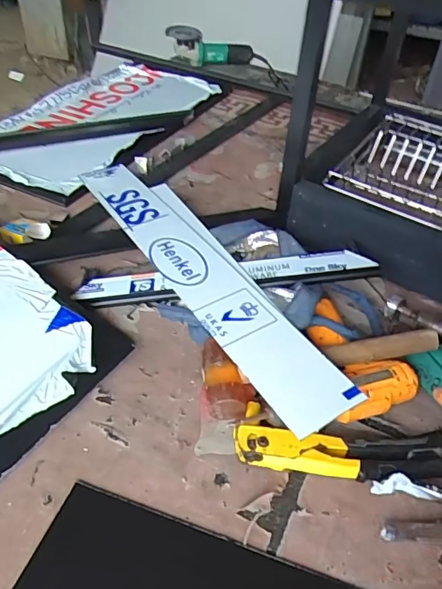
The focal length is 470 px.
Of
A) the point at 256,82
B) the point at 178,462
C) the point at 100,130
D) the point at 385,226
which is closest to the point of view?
the point at 178,462

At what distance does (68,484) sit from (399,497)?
351mm

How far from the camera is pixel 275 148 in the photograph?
1.100m

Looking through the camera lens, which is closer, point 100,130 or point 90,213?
point 90,213

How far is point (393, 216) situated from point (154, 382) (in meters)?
0.422

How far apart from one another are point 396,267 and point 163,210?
0.383 metres

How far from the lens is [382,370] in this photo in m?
0.576

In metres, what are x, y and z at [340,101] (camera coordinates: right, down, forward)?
(0.345, -0.555, 1.358)

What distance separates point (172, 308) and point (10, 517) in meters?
0.298

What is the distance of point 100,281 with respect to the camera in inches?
27.19

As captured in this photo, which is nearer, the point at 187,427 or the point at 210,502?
the point at 210,502

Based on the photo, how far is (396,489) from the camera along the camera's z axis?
1.665 ft

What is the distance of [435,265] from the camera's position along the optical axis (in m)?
0.668

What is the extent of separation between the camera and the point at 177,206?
81.2 centimetres

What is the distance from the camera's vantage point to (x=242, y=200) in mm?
926

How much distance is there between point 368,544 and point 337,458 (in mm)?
85

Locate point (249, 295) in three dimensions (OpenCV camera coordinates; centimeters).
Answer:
(3.7, 0.1, 62.3)

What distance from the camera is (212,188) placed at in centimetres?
95.7

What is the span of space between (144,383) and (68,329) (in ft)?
0.407

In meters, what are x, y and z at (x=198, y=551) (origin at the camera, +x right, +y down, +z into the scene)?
(-0.022, 0.249, 0.457)

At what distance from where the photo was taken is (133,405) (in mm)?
573

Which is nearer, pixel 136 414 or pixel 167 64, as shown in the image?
pixel 136 414

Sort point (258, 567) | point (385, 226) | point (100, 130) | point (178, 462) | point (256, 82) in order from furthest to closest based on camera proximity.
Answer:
point (256, 82) → point (100, 130) → point (385, 226) → point (178, 462) → point (258, 567)
